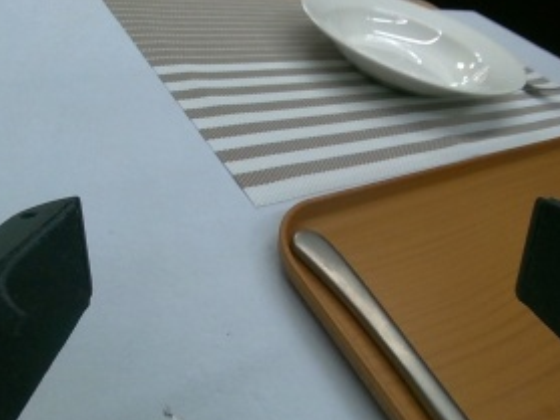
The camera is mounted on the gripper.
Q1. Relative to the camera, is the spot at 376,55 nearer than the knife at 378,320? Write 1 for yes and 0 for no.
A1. 0

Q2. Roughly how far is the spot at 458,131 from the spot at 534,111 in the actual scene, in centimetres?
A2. 13.6 centimetres.

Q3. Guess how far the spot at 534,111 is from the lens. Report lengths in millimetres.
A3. 440 millimetres.

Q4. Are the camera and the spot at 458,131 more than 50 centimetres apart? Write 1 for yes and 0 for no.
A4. 0

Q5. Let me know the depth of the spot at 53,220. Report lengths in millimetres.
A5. 77 millimetres.

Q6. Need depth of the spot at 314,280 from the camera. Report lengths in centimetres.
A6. 19.8 centimetres.

